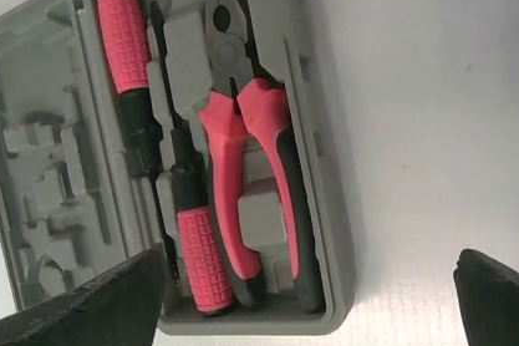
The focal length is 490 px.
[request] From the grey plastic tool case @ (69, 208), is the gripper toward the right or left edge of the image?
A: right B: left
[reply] A
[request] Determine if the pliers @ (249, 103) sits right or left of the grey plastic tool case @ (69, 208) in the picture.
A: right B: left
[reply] A
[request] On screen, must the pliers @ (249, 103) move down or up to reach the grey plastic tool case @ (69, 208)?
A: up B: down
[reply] B
